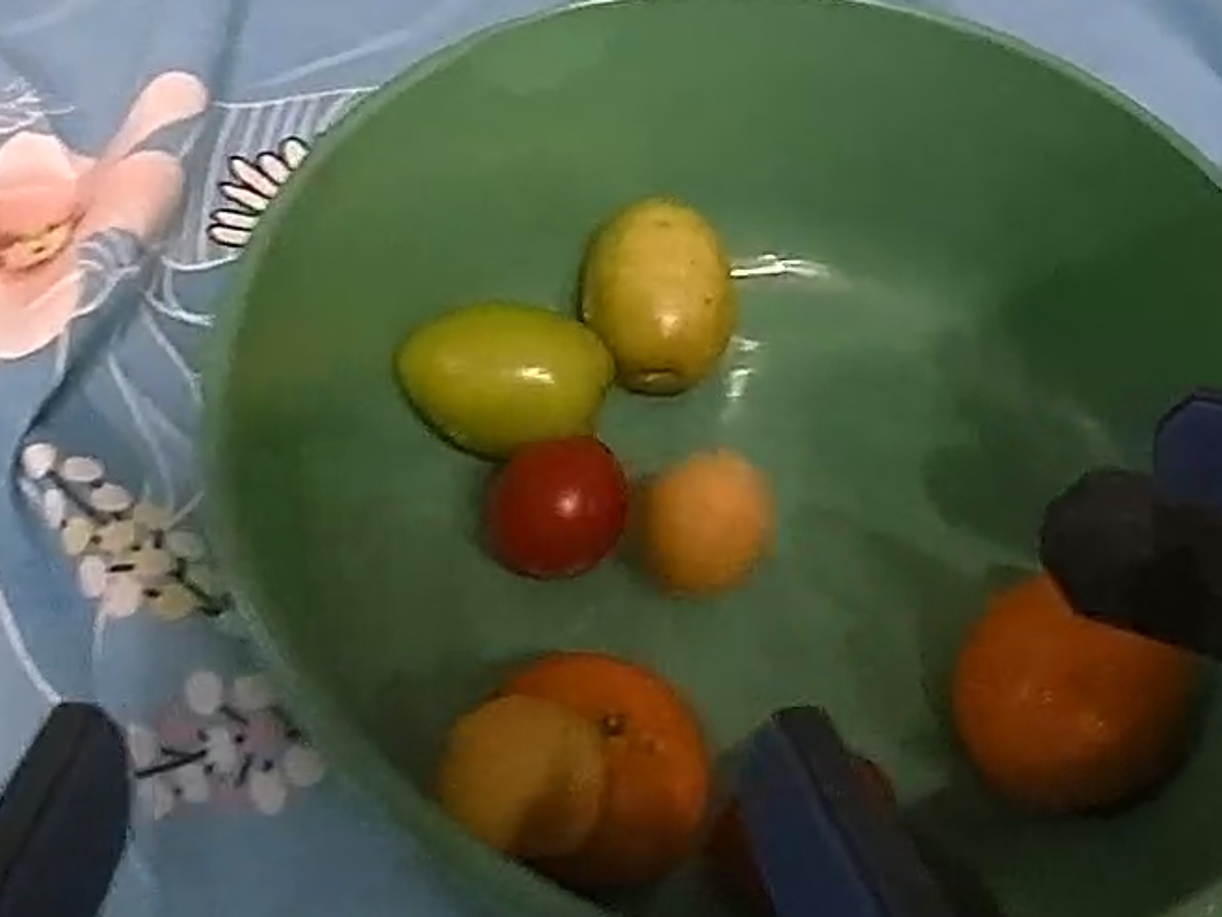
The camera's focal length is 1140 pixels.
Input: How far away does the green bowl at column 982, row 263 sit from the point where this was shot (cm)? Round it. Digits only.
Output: 25
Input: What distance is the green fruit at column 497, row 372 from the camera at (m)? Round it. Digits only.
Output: 0.23
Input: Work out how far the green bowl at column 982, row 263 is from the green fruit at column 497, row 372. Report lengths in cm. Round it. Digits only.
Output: 12
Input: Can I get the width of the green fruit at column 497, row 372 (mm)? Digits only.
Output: 42
